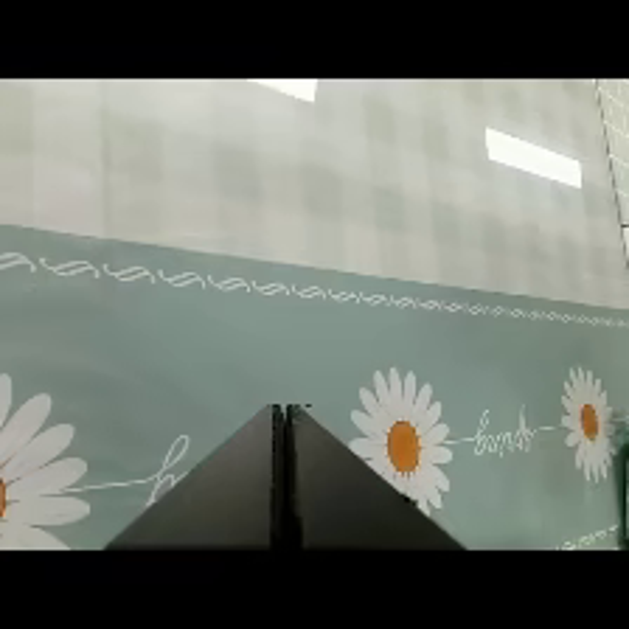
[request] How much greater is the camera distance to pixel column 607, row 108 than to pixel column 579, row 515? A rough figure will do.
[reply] 9 inches
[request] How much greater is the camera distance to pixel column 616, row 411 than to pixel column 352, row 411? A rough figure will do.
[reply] 12 inches
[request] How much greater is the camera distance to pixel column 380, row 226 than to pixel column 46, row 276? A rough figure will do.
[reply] 8 inches
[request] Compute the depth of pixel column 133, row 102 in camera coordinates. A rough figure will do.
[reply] 16 inches
